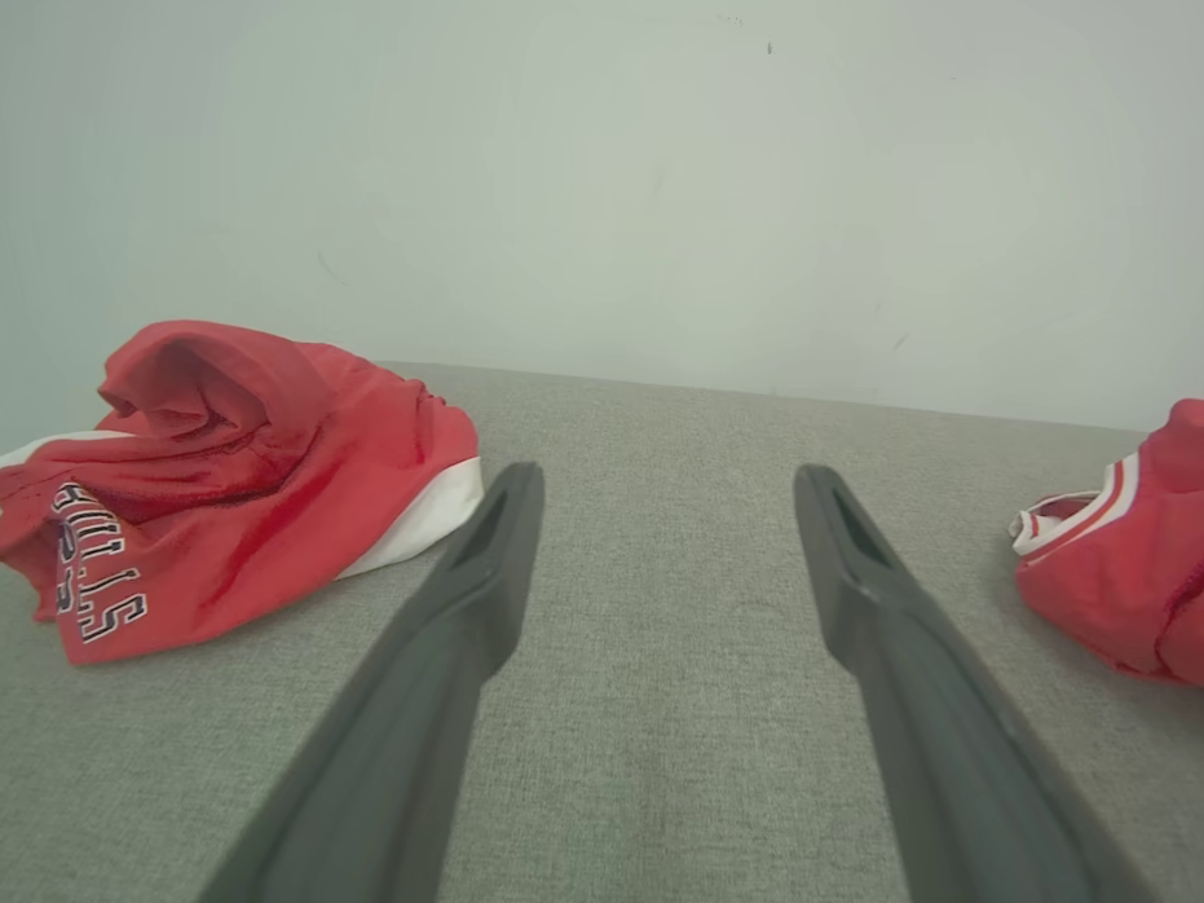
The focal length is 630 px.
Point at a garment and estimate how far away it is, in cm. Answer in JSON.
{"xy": [268, 474], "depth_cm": 26.0}
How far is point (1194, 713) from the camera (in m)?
0.25
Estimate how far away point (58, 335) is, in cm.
65.3
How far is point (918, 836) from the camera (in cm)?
6.4
